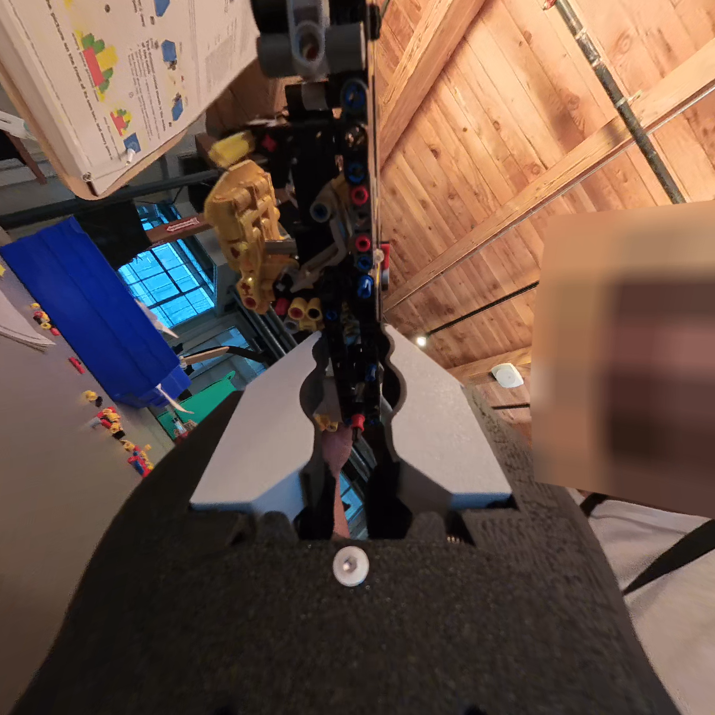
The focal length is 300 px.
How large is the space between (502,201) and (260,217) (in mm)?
2934

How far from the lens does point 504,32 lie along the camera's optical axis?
1.945 m

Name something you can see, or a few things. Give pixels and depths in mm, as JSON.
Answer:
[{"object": "blue bin", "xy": [89, 309], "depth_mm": 444}, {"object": "half-built car model", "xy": [340, 240], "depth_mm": 109}, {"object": "desk", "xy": [46, 418], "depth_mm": 223}, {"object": "clipboard sheet", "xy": [127, 81], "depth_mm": 364}]

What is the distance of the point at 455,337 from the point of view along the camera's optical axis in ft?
12.029

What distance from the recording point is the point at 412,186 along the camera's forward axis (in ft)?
9.802

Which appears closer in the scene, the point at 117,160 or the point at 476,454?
the point at 476,454

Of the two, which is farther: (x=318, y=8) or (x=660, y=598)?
(x=660, y=598)

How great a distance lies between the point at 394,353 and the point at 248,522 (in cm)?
7.2

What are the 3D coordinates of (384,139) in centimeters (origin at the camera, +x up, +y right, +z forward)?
(194.7, 24.1, 267.9)

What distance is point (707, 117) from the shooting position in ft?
5.194

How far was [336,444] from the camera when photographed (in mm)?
203

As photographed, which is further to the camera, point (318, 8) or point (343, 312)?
point (343, 312)

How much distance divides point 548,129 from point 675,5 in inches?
25.65

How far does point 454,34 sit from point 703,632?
9.890 ft

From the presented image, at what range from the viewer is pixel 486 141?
2331 mm

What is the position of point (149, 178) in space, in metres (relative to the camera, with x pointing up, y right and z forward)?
(2.826, -3.272, 4.727)

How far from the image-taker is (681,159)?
1.719 meters

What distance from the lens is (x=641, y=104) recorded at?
57.54 inches
